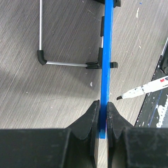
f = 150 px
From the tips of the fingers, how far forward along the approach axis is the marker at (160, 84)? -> Approximately 0.9 cm
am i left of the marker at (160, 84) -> Yep
